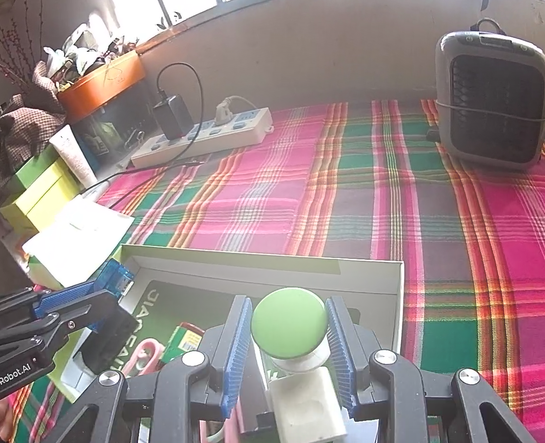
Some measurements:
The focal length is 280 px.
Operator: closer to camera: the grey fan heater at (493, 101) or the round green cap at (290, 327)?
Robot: round green cap
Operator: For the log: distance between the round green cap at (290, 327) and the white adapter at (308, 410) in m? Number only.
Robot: 0.051
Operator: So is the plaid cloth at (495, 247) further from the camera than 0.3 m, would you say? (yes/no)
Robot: No
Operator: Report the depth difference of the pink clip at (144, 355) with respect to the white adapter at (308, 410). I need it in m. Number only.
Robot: 0.056
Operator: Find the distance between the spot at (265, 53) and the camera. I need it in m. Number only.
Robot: 0.455
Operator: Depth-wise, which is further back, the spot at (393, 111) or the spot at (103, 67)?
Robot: spot at (103, 67)
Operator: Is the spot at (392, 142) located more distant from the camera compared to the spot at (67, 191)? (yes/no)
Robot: No
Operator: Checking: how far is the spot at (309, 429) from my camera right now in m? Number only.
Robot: 0.108
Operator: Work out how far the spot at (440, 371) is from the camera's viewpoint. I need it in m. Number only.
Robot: 0.124
